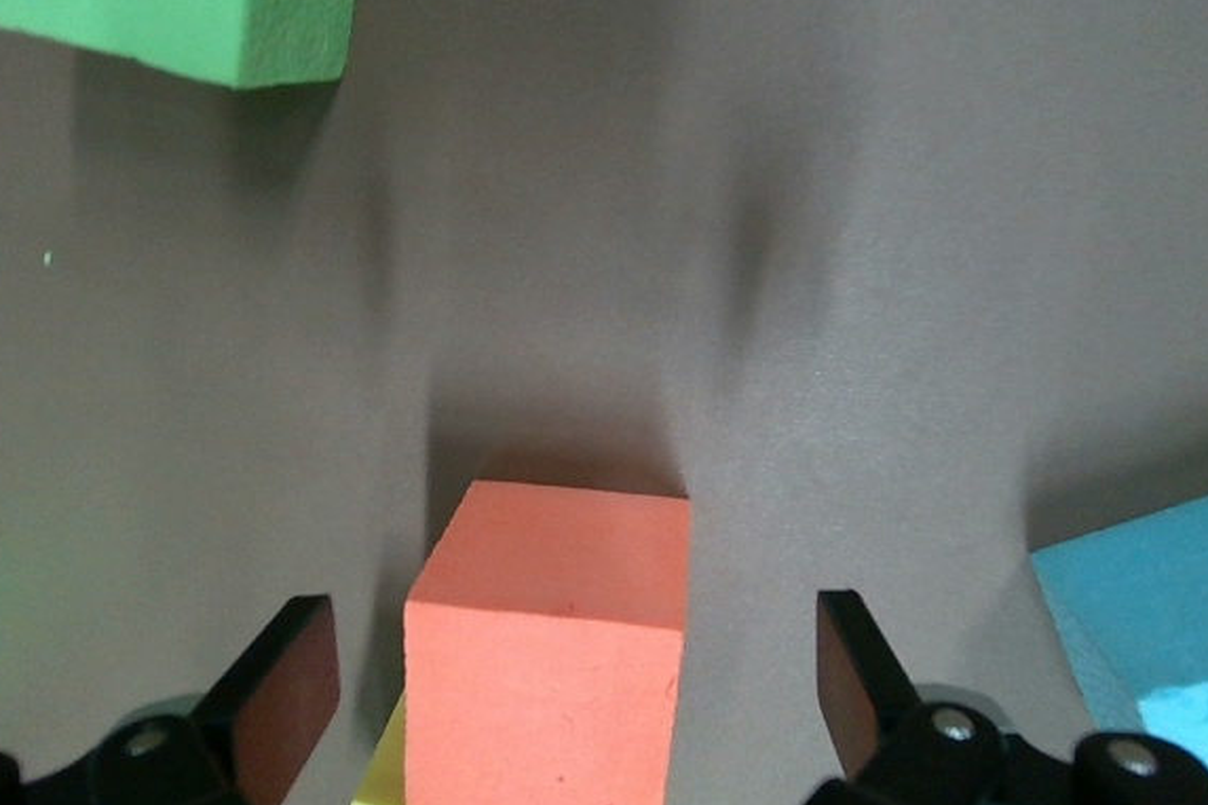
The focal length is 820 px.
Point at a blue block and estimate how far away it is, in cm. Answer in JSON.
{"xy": [1179, 601], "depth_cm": 18.7}
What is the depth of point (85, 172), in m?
0.216
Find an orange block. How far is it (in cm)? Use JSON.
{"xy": [550, 598], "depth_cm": 17.9}
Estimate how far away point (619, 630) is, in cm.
17.3
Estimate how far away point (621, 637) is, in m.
0.173
